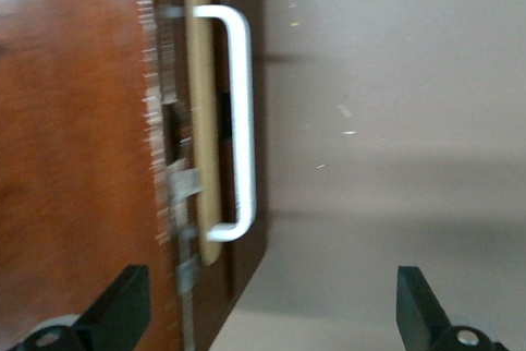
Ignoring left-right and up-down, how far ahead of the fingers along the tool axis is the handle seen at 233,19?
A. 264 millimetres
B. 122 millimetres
B.
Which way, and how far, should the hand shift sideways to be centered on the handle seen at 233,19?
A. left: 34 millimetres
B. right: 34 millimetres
A.
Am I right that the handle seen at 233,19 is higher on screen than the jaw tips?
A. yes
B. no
A.
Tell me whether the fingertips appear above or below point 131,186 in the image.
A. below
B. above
A.
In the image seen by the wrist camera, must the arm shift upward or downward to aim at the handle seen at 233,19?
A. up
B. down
A.
